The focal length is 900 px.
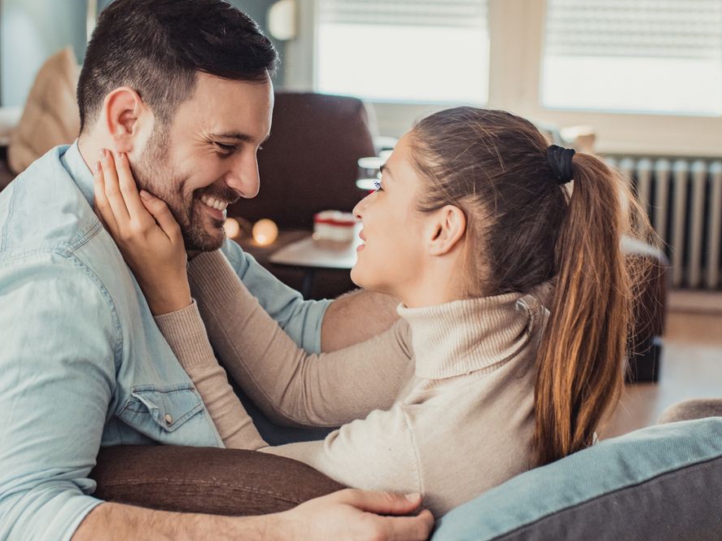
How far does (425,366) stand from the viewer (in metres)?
0.97

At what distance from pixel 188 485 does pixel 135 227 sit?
0.31 meters

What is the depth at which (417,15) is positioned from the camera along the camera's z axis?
4181 mm

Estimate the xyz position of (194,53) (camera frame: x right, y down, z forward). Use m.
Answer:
(-0.19, -0.25, 1.02)

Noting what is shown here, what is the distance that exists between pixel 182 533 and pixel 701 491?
1.47ft

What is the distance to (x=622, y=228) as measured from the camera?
3.24ft

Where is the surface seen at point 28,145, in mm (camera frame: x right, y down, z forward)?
(-1122, -423, 2977)

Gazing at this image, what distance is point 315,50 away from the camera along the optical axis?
169 inches

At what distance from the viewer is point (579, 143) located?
3.44 m

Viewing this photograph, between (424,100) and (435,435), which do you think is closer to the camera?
(435,435)

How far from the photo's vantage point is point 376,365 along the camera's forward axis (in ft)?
3.91

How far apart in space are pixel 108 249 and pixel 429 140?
15.0 inches

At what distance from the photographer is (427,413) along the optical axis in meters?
0.91

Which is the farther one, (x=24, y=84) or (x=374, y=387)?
(x=24, y=84)

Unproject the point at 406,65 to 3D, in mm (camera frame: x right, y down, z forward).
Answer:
(216, -972, 4234)

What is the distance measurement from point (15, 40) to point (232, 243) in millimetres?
2460

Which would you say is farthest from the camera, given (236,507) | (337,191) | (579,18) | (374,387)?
(579,18)

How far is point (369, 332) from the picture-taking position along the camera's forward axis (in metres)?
1.29

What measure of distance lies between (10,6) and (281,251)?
1.69m

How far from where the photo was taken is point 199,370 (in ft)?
3.37

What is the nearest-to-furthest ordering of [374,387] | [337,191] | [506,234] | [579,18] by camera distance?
1. [506,234]
2. [374,387]
3. [337,191]
4. [579,18]

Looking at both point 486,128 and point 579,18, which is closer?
point 486,128

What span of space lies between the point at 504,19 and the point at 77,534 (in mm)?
3783
